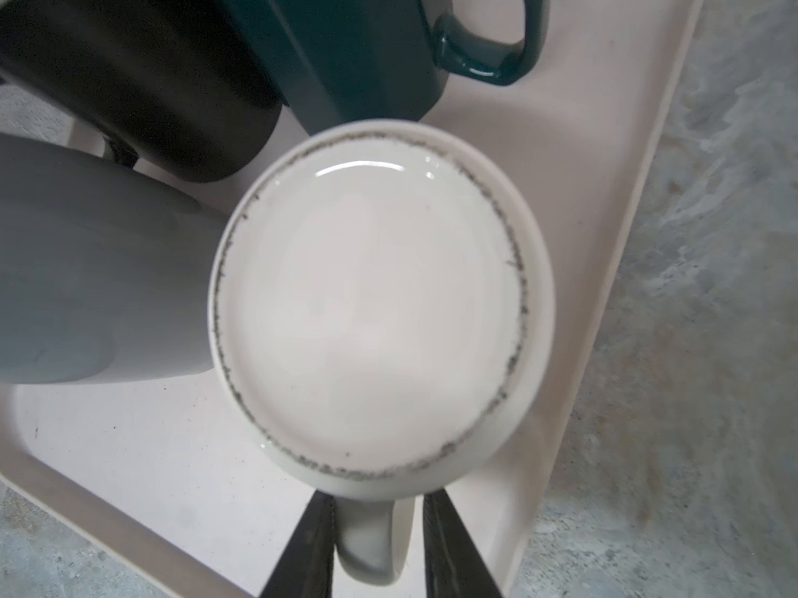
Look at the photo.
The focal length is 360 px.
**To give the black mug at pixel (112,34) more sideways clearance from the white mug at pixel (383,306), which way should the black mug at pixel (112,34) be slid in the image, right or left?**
Left

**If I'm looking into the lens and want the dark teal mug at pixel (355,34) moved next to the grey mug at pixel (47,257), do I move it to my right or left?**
Right

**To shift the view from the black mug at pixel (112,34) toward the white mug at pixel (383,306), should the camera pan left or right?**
Right

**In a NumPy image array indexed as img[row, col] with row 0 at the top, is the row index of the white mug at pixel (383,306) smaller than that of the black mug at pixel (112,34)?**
No

